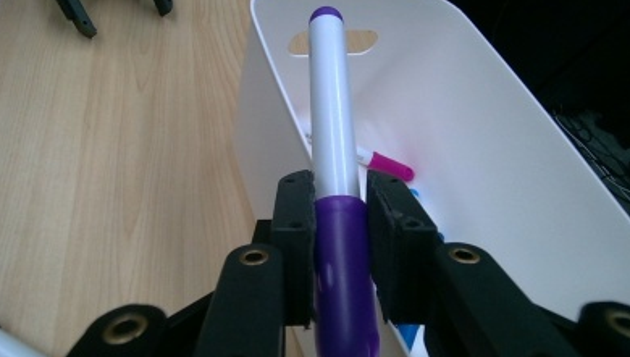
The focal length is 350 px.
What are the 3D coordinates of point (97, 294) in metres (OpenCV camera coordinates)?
(-0.146, 0.078, 0.231)

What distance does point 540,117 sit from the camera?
0.243 meters

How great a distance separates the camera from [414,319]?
8.1cm

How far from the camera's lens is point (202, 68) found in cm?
36.0

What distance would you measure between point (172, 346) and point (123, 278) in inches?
8.47

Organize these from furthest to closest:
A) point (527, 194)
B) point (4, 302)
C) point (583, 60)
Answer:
point (583, 60), point (527, 194), point (4, 302)

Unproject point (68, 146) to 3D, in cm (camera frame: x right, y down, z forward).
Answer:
(-19.7, -2.6, 27.4)

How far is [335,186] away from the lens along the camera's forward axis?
4.09 inches

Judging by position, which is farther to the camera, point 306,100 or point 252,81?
point 306,100

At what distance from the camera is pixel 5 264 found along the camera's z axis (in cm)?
22.3

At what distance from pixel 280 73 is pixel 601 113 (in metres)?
2.242

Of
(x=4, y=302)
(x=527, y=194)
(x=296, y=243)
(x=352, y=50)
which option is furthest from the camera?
(x=352, y=50)

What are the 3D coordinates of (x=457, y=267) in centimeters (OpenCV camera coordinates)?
(2.7, 1.7, 6.7)

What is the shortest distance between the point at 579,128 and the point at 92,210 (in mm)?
2204

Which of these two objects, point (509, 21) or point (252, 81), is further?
point (509, 21)

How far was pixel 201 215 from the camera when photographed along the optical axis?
281 mm

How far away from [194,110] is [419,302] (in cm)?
30.0

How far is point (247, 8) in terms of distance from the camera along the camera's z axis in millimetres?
431

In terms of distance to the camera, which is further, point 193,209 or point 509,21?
point 509,21

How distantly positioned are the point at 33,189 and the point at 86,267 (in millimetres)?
73

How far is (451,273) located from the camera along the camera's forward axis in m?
0.065

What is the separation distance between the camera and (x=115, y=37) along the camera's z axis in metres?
0.344

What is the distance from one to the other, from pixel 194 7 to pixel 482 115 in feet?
1.095
